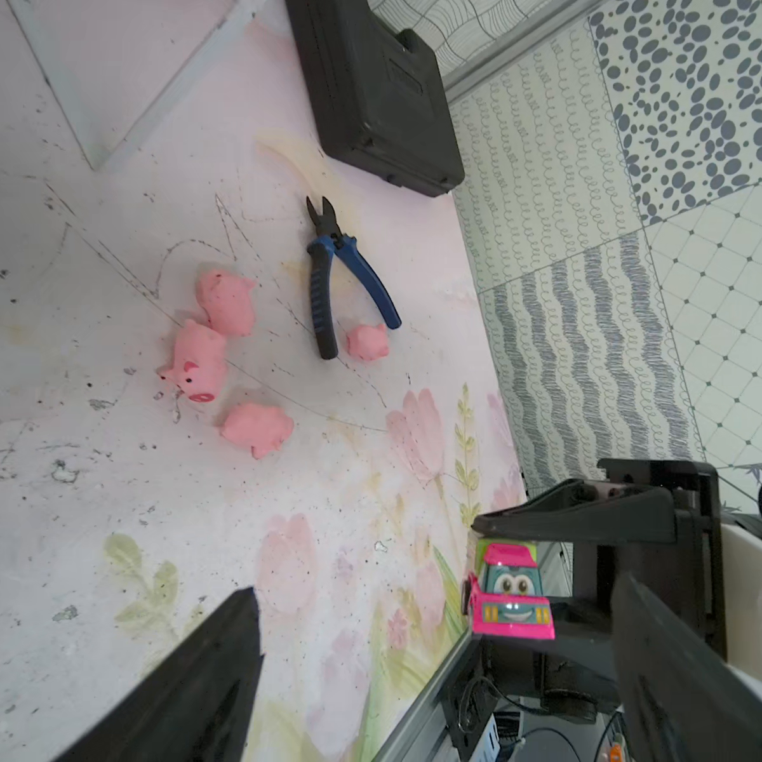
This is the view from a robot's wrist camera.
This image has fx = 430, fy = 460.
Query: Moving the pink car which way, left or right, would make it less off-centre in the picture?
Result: left
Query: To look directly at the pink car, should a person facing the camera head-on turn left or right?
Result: left
